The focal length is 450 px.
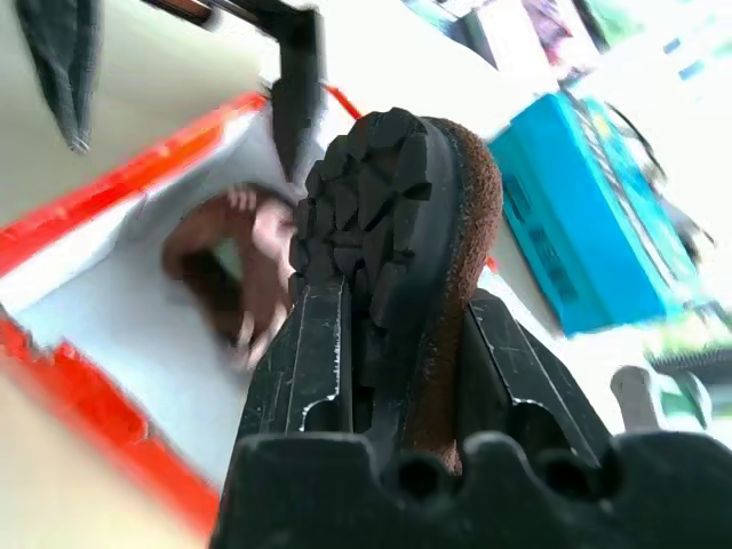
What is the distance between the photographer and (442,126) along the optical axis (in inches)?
3.82

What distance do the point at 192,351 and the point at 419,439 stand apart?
14.5 cm

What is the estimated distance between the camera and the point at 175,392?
0.617 feet

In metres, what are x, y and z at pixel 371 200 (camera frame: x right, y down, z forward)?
(0.003, -0.017, 0.104)

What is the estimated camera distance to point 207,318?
0.21 metres

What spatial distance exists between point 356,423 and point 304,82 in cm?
14.5

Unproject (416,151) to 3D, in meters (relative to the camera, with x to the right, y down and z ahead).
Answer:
(0.012, -0.025, 0.093)

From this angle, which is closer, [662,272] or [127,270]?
[127,270]

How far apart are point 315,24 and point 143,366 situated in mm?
160

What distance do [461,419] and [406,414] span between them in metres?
0.01

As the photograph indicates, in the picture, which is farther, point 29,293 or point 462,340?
point 29,293

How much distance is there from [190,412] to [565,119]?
1.352 feet

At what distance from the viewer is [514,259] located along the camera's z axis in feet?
1.49

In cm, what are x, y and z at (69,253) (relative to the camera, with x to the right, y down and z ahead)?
(-10.6, -0.8, 16.3)

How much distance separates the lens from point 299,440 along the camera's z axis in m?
0.06

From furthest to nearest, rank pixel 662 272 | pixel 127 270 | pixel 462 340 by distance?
pixel 662 272 → pixel 127 270 → pixel 462 340

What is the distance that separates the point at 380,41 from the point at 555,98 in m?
0.21

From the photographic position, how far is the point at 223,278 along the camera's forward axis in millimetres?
202

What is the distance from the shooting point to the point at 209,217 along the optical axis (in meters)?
0.21

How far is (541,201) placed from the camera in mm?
444

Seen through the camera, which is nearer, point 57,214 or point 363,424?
point 363,424

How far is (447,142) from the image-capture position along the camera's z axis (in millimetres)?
93

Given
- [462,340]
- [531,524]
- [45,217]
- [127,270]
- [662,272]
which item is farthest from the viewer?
[662,272]
